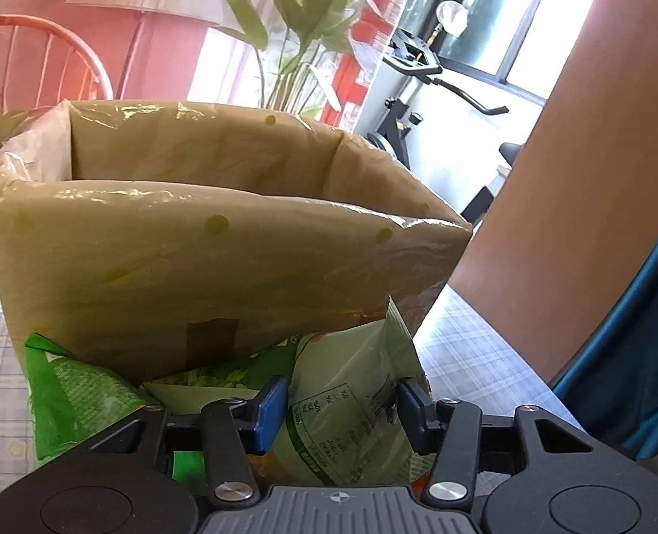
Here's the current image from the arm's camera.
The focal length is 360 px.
### What depth does the camera see the spot at pixel (514, 404) at?
about 42.8 centimeters

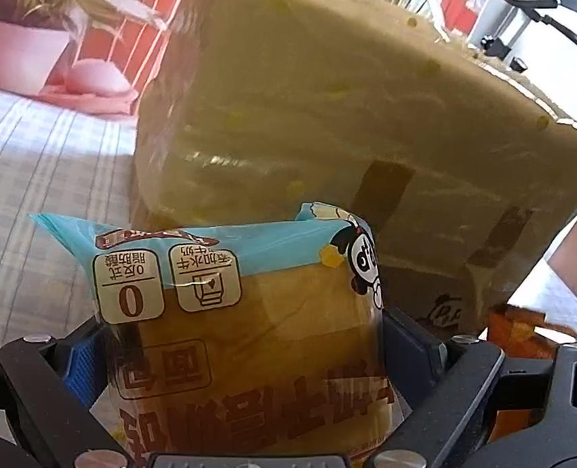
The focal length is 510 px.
### What depth does the camera see the spot at pixel (210, 122) at?
about 24.3 centimeters

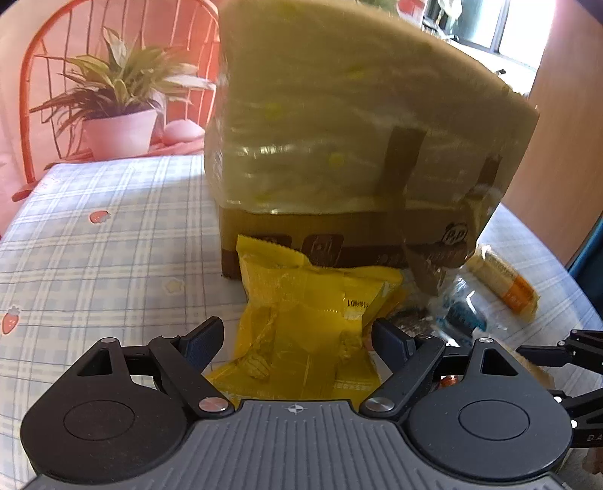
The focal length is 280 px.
### What depth does the camera see the spot at pixel (449, 262) at?
about 29.8 centimeters

